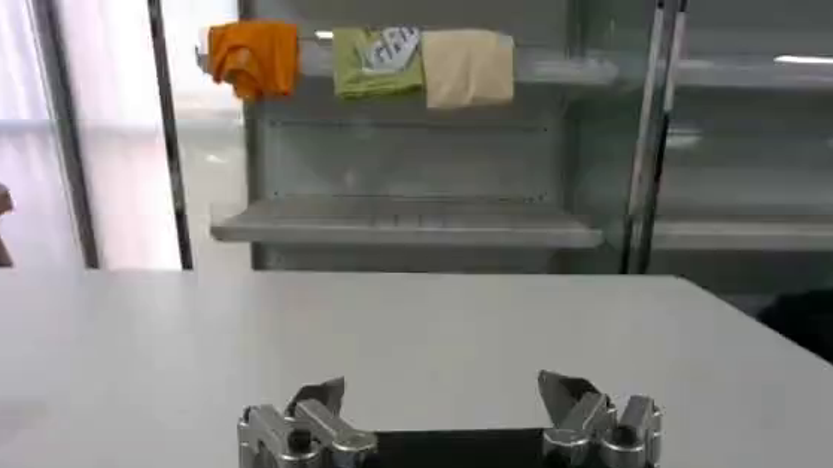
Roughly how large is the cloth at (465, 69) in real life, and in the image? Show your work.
Physical span ≈ 18.6 cm
Edge pixels: (425, 69), (513, 69)
Apparent span = 513 - 425 = 88 px
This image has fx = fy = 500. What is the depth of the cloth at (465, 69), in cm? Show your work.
Distance = focal length × physical span / apparent span = 500 × 18.6 / 88 = 105.7 cm
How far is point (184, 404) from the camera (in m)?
0.33
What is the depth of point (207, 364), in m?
0.38
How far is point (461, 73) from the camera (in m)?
1.04
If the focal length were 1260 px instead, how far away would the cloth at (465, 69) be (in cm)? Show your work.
Distance = focal length × physical span / apparent span = 1260 × 18.6 / 88 = 266.3 cm
